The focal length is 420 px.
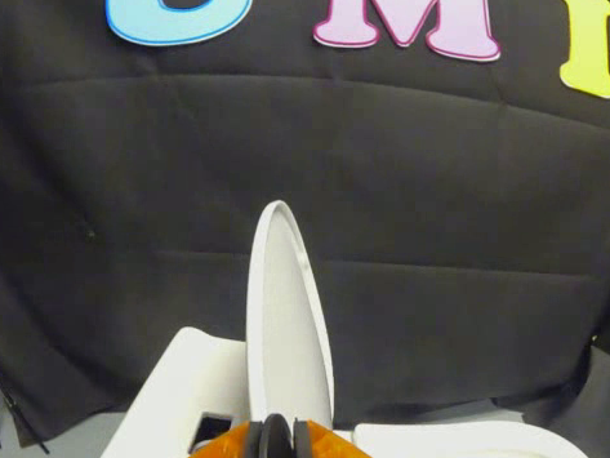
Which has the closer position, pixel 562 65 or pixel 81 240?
pixel 562 65

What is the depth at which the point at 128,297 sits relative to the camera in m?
0.92

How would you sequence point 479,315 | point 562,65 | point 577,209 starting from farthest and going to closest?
point 479,315 > point 577,209 > point 562,65

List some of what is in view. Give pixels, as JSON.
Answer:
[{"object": "raised toilet lid", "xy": [286, 308]}]

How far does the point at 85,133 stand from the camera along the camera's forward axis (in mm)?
762

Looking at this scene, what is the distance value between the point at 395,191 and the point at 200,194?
0.39 m

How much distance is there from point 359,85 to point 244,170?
0.955 feet

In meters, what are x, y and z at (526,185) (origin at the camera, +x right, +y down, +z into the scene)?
(0.480, -0.113, 0.802)

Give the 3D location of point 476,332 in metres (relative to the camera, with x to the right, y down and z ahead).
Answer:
(0.440, 0.295, 0.964)

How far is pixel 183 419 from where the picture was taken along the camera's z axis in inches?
15.39

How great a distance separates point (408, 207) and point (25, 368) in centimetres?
122.0

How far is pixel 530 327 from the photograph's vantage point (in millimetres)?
964

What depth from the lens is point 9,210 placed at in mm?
827

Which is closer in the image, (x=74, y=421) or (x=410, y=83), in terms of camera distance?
(x=410, y=83)

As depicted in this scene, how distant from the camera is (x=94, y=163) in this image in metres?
0.79

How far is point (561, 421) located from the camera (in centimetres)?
113.7

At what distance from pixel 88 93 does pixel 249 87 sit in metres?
0.34

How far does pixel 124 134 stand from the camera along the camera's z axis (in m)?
0.77
